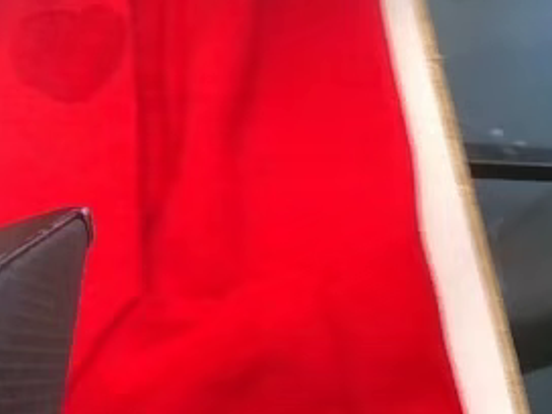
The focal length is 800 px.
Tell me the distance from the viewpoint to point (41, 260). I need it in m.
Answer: 0.08 m
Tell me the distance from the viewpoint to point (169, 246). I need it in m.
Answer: 0.22 m
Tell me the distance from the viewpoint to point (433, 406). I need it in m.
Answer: 0.21 m
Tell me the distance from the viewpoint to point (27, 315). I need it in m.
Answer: 0.08 m
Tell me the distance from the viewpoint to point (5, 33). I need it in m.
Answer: 0.26 m
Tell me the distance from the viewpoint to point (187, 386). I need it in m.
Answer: 0.20 m
